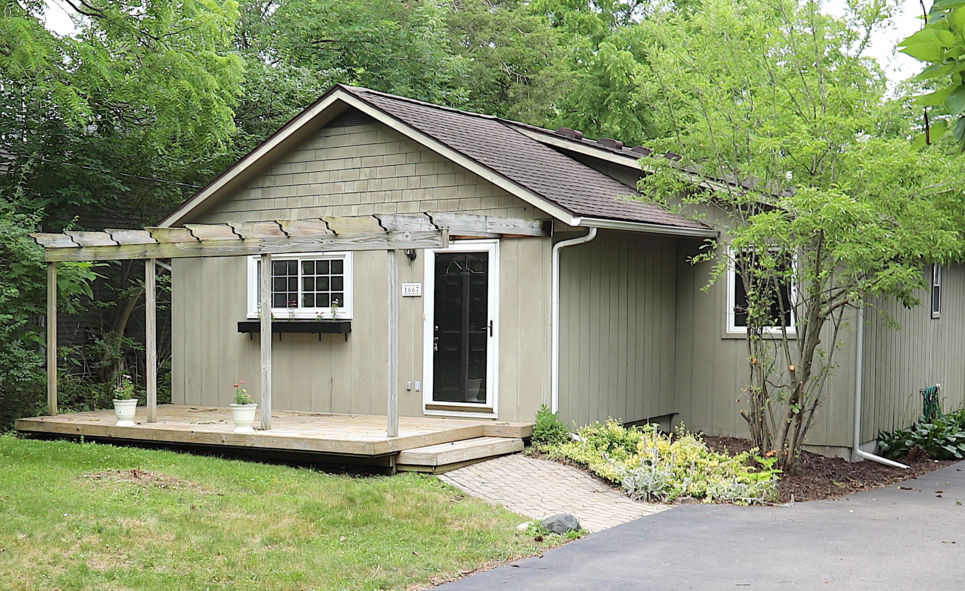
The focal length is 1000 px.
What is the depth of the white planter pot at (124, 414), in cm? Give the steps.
Endpoints: (125, 399), (125, 426)
Real span ≈ 29.6 cm
Span in the image = 426 − 399 = 27 px
Distance = focal length × real span / span in the image = 1000 × 29.6 / 27 = 1096.3 cm
